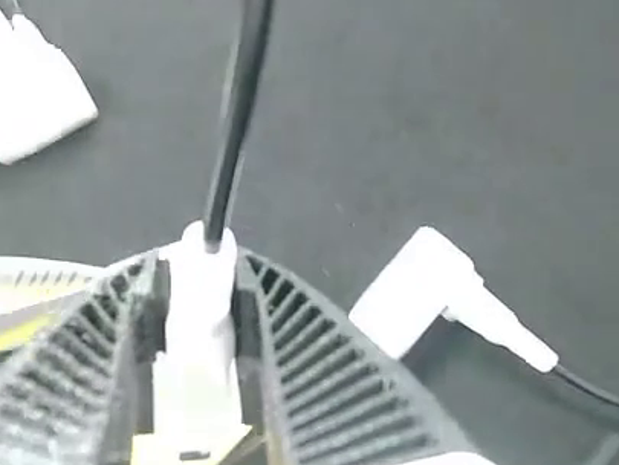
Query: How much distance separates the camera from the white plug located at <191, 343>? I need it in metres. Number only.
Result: 0.120
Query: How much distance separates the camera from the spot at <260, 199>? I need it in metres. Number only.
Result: 0.288
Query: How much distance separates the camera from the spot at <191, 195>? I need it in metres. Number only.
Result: 0.290
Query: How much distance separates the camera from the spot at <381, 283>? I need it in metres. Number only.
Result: 0.247
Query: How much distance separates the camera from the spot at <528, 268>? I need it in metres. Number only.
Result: 0.273
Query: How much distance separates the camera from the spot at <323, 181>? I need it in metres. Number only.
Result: 0.290
